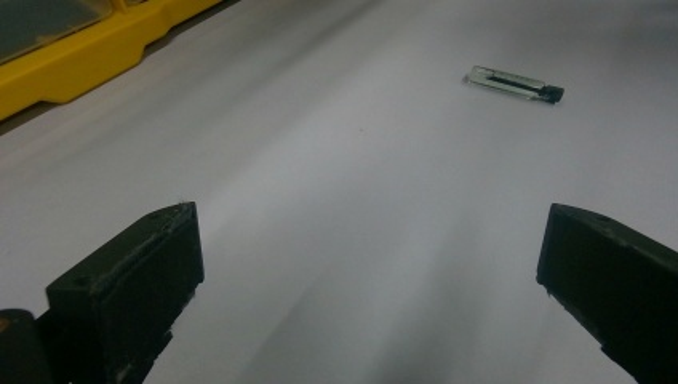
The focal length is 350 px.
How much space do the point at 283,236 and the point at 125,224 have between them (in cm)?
7.0

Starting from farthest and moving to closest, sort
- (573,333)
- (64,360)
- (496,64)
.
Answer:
(496,64) > (573,333) > (64,360)

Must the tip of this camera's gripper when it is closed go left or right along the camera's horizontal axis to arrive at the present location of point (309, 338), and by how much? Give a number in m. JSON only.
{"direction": "left", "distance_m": 0.020}

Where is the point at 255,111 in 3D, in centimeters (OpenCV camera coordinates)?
(-4.7, -4.6, 19.5)

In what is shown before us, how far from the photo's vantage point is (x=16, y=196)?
160mm

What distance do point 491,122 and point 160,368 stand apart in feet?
0.63

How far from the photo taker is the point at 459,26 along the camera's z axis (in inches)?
9.89

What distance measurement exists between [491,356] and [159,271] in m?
0.11

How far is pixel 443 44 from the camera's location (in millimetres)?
237

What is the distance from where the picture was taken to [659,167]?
174mm

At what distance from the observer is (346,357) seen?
0.12 m

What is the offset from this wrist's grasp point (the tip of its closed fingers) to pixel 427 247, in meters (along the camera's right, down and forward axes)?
(0.028, 0.016, 0.034)

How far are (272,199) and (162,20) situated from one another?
5.98 inches

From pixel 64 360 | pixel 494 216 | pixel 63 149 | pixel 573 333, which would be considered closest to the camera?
pixel 64 360

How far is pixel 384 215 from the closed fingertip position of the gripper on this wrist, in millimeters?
44

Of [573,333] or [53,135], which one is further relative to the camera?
[53,135]

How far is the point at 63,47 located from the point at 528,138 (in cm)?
25.8

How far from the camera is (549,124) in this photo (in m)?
0.19

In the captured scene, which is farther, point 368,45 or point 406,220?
point 368,45

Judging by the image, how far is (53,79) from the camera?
0.19m

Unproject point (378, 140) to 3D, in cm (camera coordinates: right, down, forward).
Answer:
(2.1, -2.8, 18.3)

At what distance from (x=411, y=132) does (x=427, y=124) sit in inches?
0.46

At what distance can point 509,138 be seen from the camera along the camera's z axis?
0.608 ft

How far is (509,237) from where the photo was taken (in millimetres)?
150

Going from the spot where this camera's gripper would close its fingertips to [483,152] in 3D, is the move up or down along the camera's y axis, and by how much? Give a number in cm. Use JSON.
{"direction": "up", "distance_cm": 2.8}

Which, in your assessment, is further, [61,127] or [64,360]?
[61,127]

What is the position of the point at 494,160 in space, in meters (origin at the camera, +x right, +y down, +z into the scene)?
(0.079, -0.016, 0.176)
